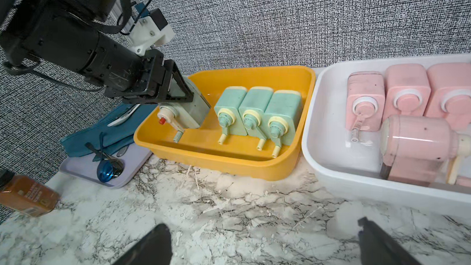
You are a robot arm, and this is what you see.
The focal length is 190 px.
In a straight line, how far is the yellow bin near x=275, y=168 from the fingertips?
19.2 centimetres
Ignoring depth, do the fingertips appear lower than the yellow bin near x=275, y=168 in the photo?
yes
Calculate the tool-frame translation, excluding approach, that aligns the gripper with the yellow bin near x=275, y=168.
right: 1.5 centimetres / down: 9.3 centimetres
